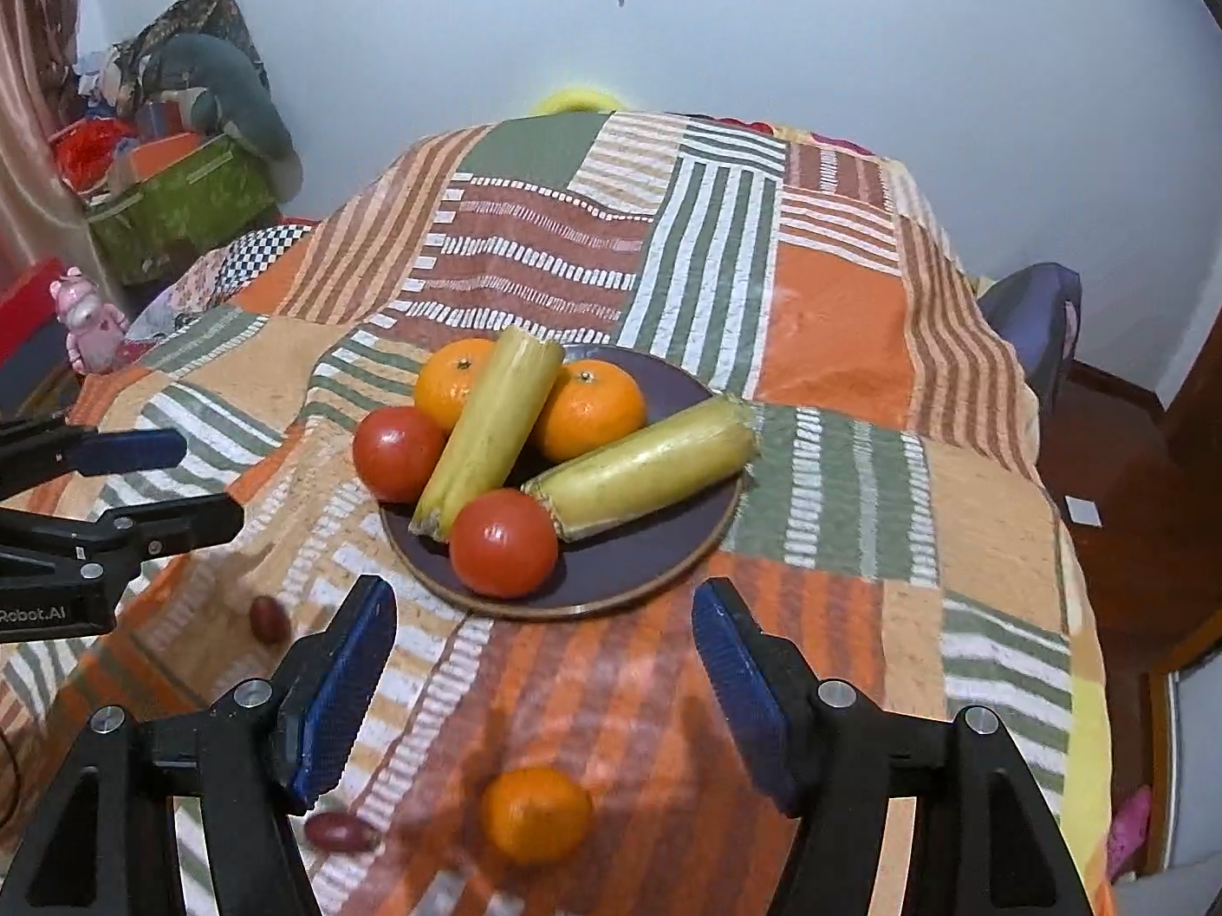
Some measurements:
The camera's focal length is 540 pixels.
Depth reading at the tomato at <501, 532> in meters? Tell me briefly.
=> About 0.21 metres.
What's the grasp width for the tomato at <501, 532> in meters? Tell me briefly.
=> Just about 0.05 metres.
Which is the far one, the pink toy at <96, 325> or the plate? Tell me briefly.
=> The pink toy is further.
